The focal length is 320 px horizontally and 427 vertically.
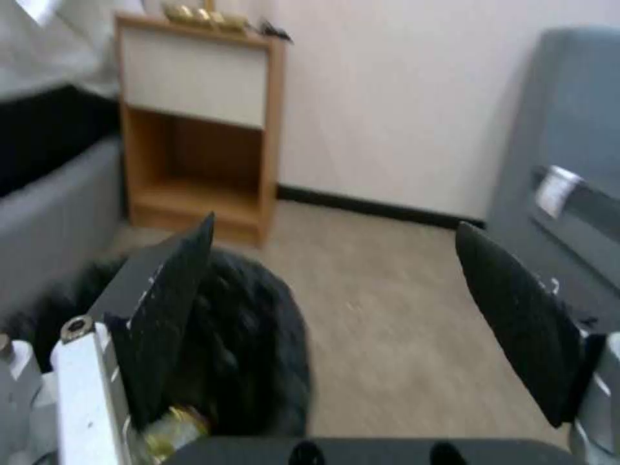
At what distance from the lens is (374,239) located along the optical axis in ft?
3.54

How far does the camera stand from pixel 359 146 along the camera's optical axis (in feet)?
3.92

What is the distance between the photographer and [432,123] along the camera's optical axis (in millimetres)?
1164

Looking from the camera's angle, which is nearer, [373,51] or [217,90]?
[217,90]

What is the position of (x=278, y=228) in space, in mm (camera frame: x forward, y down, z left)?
(1051, -7, 103)

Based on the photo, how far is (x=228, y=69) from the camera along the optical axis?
2.624 ft

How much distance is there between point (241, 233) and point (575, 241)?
0.87 meters

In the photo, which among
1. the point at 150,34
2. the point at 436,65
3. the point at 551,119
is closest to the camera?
the point at 150,34

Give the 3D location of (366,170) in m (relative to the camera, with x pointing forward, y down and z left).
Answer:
(1.220, -0.174, -0.221)

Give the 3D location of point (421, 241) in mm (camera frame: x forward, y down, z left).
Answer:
(1116, 26, -396)

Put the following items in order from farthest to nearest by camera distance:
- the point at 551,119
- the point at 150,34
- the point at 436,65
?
the point at 436,65, the point at 551,119, the point at 150,34

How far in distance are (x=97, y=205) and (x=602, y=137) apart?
149.1cm

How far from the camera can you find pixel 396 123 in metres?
1.17

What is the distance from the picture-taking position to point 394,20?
1071mm

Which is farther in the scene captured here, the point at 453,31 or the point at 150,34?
the point at 453,31

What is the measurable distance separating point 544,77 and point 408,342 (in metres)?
0.79

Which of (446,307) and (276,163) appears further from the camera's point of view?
(276,163)

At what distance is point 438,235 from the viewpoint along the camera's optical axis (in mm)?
1170

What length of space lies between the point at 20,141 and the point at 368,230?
93.7cm

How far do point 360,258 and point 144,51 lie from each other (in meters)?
0.72

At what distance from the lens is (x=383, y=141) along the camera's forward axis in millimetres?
1188

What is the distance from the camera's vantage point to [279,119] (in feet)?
3.72

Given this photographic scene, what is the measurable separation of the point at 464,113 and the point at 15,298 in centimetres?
132.7
